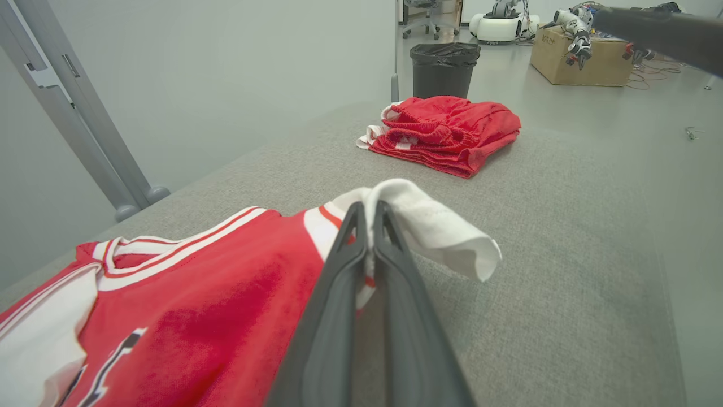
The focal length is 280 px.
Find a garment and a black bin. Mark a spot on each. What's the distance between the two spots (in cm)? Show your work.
Garment: pixel (443, 131), depth: about 30.5 cm
Black bin: pixel (445, 61), depth: about 105.7 cm
Difference in the image plane: about 50.8 cm
Depth difference = 105.7 - 30.5 = 75.2 cm
Straight-line distance = sqrt(difference in the image plane^2 + depth difference^2) = sqrt(50.8^2 + 75.2^2) = 90.8 cm
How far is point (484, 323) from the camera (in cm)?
17.6
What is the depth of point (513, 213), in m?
0.257
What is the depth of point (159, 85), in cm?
51.8
